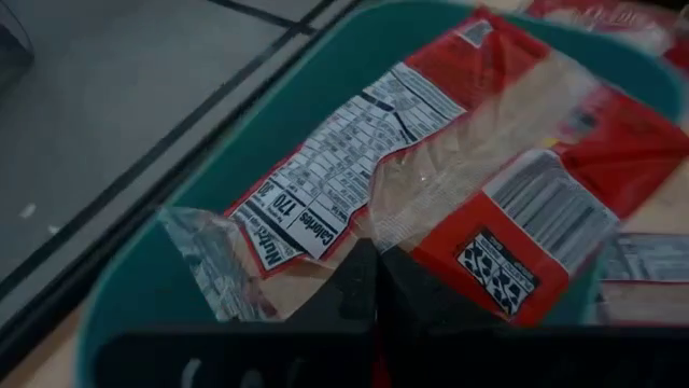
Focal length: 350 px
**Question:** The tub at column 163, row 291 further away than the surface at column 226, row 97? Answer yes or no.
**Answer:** no

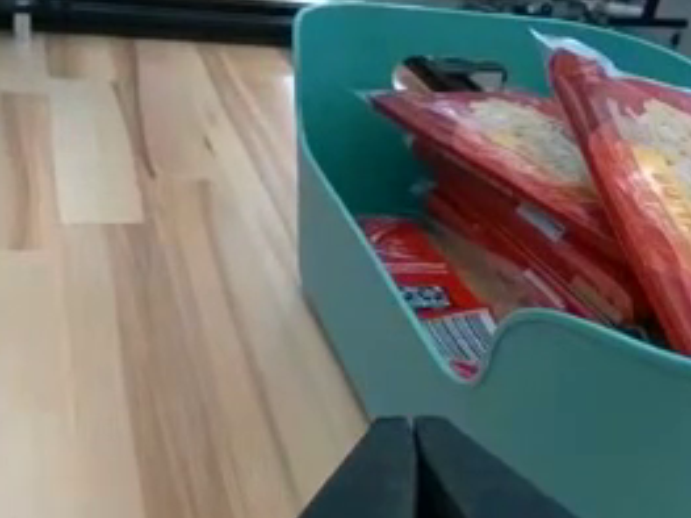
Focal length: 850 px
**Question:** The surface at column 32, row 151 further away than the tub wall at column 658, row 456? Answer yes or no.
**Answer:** yes

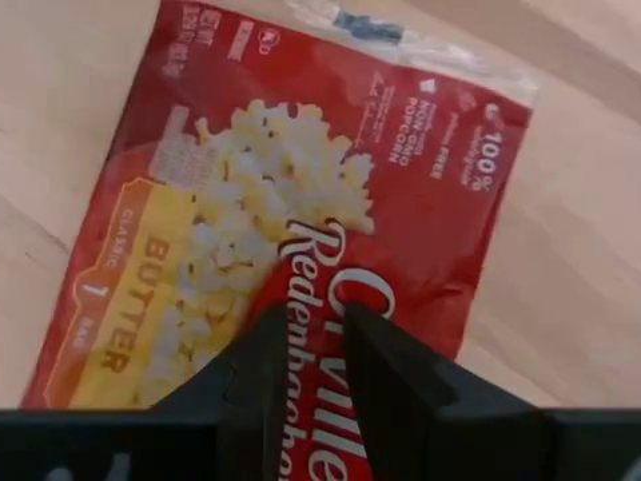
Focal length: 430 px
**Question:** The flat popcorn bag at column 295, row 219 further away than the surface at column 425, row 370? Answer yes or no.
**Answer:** yes

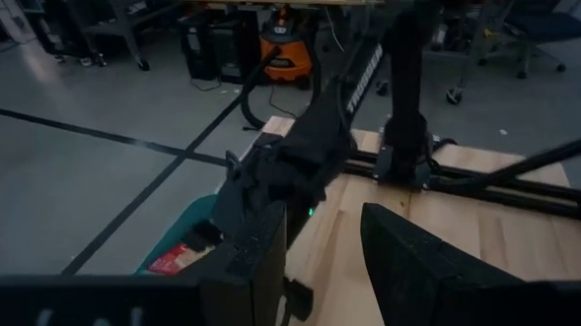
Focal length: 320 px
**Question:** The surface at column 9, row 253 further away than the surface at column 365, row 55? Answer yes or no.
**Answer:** yes

